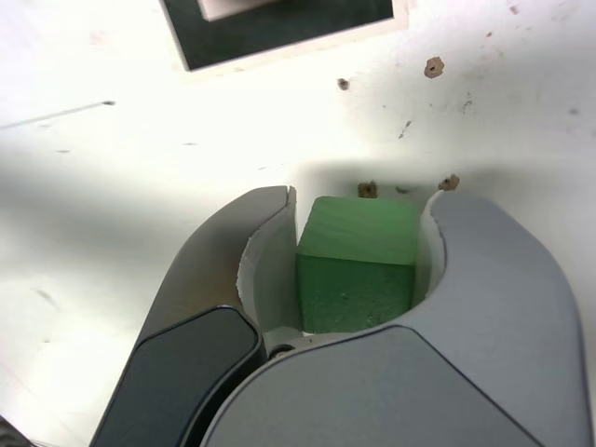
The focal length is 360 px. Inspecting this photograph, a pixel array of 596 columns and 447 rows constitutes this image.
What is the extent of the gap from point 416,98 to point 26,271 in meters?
0.323

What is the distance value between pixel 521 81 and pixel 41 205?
29.1cm

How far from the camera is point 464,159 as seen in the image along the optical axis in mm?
170

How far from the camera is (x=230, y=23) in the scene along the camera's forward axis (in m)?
0.160

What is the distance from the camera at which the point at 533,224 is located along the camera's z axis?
0.180 meters

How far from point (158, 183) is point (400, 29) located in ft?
0.504

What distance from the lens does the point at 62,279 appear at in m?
0.293

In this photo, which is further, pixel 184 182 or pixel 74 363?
pixel 74 363

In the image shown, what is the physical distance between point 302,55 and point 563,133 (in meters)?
0.118

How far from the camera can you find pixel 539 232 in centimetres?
18.2

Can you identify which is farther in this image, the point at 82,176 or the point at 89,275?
the point at 89,275

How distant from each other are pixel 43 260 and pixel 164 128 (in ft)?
0.573

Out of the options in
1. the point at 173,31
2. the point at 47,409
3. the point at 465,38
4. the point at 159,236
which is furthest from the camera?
the point at 47,409

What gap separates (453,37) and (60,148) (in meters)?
0.221

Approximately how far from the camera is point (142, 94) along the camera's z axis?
0.188 metres

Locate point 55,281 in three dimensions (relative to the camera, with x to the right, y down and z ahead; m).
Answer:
(-0.197, 0.047, 0.296)

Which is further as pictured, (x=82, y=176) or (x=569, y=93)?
(x=82, y=176)

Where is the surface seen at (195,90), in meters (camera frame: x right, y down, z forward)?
(-0.050, -0.066, 0.180)

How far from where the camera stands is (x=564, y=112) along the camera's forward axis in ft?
0.493

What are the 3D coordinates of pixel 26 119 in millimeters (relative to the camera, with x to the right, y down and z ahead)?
(-159, -62, 213)

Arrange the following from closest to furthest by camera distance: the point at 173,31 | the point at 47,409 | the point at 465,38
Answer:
the point at 465,38 → the point at 173,31 → the point at 47,409

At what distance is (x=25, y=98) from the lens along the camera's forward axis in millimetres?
204

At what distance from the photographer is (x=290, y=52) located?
0.161 m
